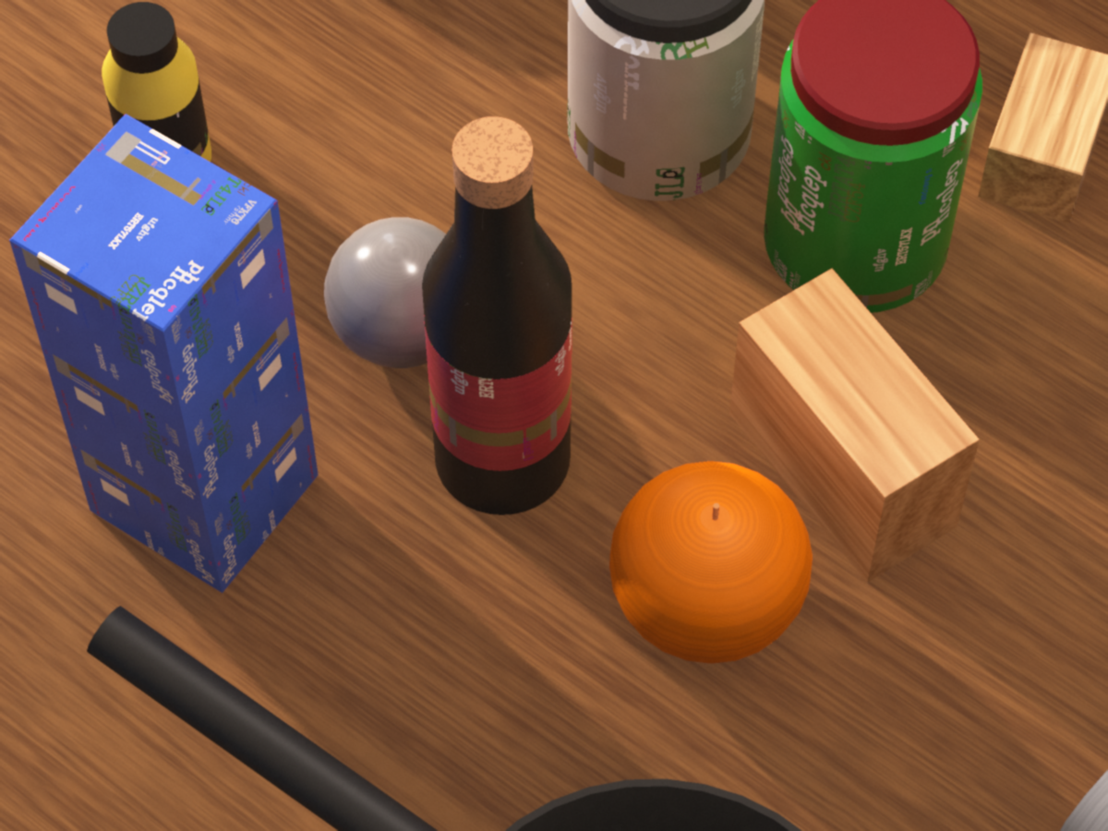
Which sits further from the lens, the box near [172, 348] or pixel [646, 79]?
Pixel [646, 79]
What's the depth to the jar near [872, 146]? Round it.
4 ft
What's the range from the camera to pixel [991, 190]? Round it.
4 ft
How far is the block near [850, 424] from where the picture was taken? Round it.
4 ft
